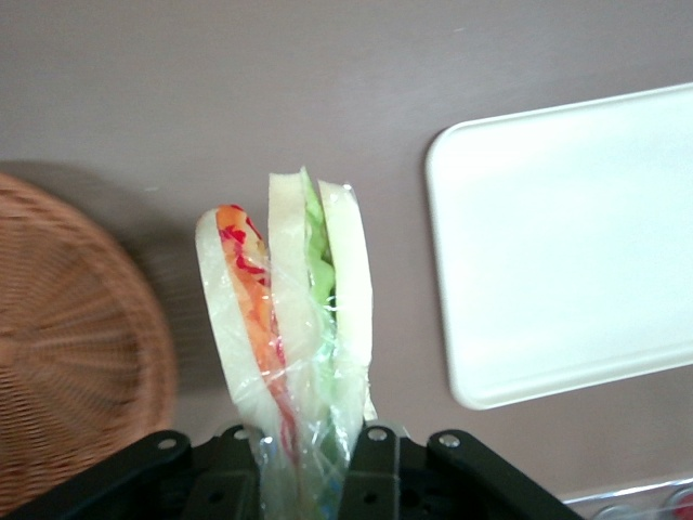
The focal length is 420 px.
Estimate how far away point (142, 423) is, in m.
0.33
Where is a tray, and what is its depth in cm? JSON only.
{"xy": [573, 239], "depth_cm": 37.9}
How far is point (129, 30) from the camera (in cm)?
30.4
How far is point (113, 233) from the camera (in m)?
0.34
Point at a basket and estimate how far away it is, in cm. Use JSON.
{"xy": [65, 337], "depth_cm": 33.9}
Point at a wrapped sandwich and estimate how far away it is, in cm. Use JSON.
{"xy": [291, 314], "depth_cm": 11.7}
